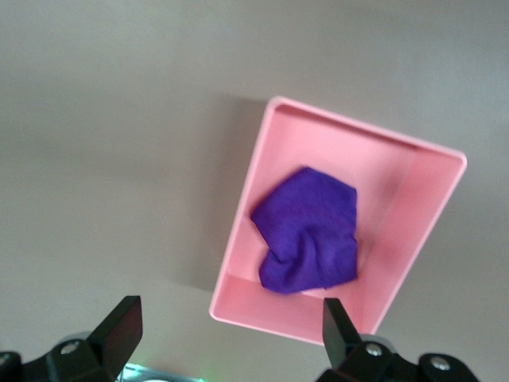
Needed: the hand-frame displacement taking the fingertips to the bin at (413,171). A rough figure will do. Right by 10 inches, up by 2 inches and forward by 12 inches.
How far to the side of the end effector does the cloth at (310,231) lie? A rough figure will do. Right by 4 inches.
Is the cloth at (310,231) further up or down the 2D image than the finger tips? Up.
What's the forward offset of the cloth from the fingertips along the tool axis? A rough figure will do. About 12 inches.
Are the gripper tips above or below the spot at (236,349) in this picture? Above.
